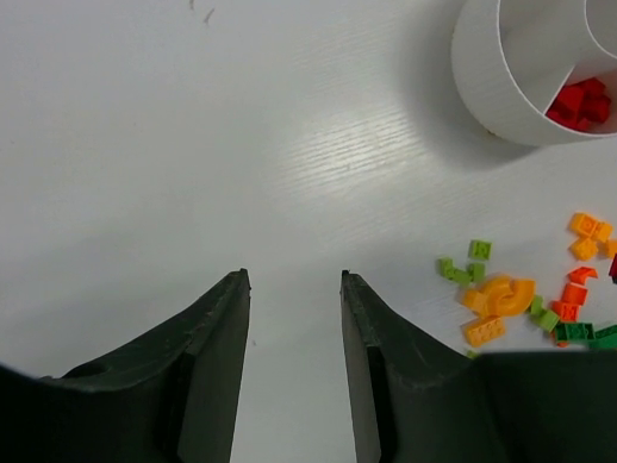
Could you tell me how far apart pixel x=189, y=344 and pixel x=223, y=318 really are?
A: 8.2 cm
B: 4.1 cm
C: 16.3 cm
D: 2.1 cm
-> D
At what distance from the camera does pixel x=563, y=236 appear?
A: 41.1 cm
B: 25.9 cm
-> A
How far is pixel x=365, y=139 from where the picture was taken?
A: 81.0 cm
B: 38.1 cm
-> B
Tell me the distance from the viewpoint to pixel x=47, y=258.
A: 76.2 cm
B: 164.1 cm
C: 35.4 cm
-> C
